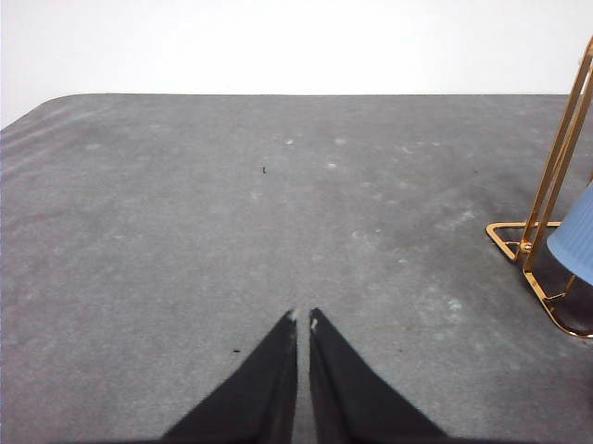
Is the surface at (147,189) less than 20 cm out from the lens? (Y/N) N
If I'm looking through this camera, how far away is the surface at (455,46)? 67.4 cm
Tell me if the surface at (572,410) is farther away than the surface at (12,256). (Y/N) N
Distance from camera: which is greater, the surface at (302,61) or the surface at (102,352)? the surface at (302,61)
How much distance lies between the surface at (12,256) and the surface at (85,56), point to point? 45.3 cm
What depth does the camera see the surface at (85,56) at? 67.0 cm
